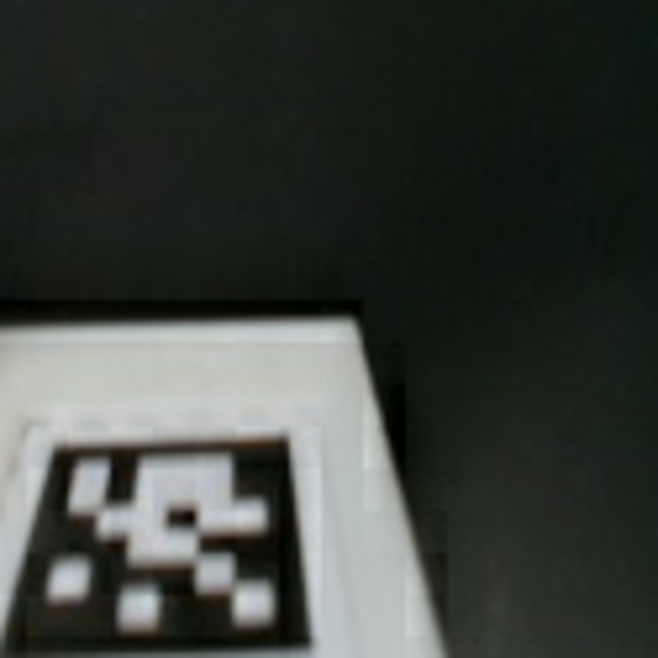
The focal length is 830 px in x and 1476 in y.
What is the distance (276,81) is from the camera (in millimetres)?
92

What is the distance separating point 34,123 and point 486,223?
0.169 feet

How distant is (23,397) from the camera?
75 mm

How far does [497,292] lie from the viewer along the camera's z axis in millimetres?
98

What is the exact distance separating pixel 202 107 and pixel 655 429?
0.06 metres

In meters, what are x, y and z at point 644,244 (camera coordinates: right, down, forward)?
(0.036, -0.005, 0.098)

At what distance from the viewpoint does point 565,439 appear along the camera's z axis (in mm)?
102

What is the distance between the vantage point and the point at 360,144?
0.308 feet

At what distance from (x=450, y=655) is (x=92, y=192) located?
0.176 feet

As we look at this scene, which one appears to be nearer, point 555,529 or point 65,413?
point 65,413

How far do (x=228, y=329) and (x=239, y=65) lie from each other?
1.7 cm

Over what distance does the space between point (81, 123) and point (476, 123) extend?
1.74 inches

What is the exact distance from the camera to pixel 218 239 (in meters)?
0.09

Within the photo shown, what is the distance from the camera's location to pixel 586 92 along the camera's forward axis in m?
0.10

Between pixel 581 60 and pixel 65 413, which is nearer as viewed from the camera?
pixel 65 413

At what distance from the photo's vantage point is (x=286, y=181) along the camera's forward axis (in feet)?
0.31

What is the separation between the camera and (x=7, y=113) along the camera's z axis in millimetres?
90

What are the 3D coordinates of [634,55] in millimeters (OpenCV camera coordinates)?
(33, -17, 95)

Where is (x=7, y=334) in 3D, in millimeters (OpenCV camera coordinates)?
(-35, 0, 87)

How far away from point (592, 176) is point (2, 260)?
6.7 cm
